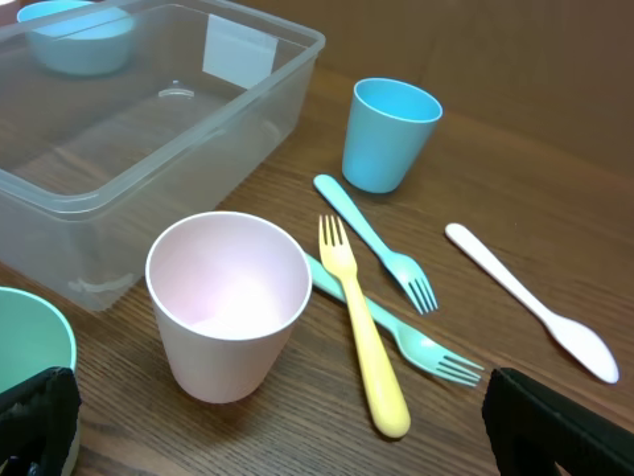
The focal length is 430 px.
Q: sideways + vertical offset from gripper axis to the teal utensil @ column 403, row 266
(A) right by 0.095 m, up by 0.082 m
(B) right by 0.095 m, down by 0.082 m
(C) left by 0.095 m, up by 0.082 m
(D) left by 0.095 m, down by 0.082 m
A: B
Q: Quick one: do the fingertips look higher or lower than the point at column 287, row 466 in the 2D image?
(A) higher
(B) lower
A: A
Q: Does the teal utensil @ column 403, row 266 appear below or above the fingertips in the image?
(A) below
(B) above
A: B
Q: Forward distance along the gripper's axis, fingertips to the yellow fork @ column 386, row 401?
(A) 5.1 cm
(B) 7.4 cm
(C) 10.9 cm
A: C
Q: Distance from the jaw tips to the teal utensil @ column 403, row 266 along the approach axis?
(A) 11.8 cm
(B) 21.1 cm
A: B
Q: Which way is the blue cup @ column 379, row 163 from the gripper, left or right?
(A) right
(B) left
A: A
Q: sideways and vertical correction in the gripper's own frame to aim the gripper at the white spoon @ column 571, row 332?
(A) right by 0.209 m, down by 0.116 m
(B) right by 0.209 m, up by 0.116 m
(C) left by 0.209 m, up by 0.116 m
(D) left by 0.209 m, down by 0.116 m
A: A
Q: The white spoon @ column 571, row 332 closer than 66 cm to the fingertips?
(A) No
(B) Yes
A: B
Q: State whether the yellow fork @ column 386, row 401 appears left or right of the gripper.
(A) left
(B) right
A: B
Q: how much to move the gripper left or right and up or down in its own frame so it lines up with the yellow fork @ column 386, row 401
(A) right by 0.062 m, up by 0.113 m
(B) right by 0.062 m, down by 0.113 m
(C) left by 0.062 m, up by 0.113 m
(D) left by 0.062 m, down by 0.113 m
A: B
